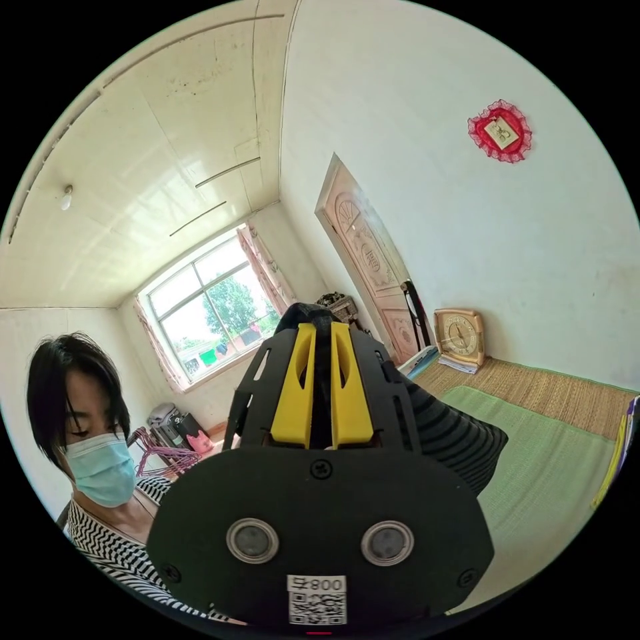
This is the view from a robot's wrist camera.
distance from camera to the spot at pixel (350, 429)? 6.2 cm
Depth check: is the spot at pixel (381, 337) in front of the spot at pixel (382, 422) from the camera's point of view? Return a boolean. false
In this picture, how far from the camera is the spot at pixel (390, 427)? 6.1 cm
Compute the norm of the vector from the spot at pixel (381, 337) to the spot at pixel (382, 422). 234.9 cm
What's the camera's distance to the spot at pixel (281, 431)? 6.0 cm
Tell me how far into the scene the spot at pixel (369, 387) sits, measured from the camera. 7.5 cm
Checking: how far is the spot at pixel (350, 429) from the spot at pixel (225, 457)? 4.4 cm
